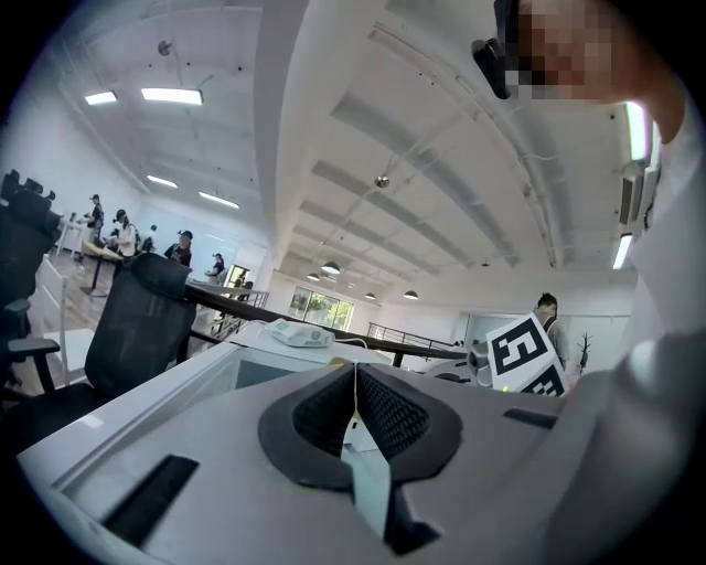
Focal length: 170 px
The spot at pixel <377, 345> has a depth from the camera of 1.10 m.
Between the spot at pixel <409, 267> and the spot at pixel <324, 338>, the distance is 6.46 m.
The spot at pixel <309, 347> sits 0.43 m from the camera.
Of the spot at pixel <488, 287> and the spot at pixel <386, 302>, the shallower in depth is the spot at pixel <488, 287>.
